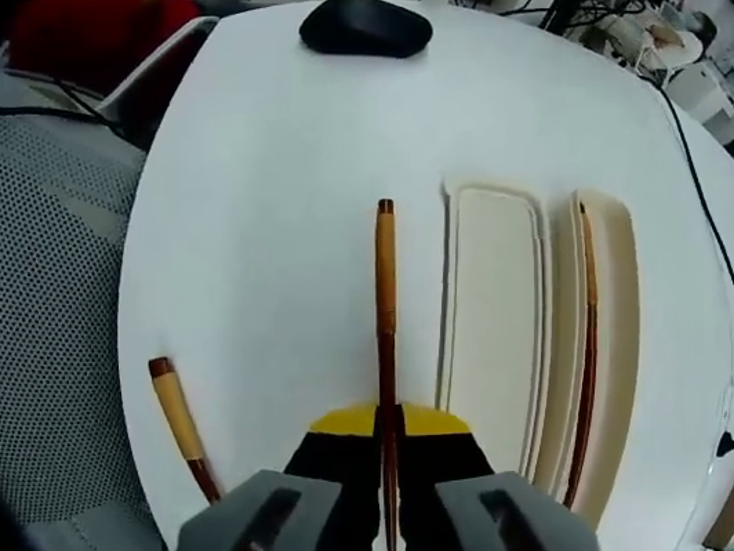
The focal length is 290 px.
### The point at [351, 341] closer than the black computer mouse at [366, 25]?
yes

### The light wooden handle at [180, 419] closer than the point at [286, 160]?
yes

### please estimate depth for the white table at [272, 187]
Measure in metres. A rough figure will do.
roughly 0.15m

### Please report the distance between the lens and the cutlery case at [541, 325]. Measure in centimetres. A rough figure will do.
roughly 13cm

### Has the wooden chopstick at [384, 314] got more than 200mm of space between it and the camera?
no

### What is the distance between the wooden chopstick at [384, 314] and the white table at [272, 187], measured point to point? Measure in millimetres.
roughly 89mm

